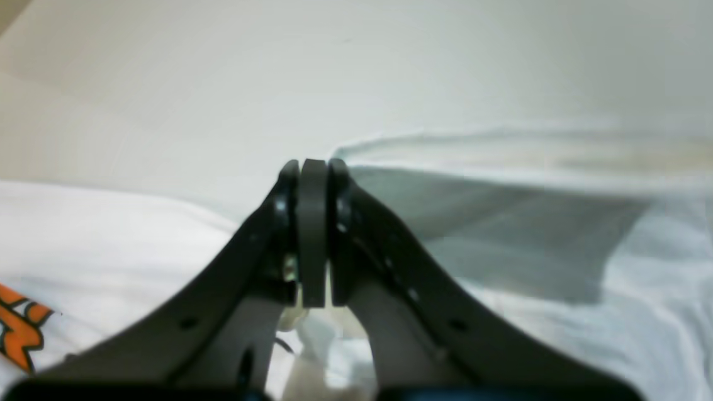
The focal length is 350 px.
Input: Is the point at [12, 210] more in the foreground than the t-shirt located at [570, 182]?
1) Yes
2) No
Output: 2)
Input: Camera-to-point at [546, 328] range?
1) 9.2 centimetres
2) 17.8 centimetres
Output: 2)
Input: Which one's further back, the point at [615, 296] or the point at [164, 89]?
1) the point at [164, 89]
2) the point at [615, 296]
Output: 1)
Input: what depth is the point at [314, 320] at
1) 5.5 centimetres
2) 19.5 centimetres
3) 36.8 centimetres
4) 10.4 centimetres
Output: 2)
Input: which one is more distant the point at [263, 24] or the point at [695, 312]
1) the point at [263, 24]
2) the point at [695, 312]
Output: 1)
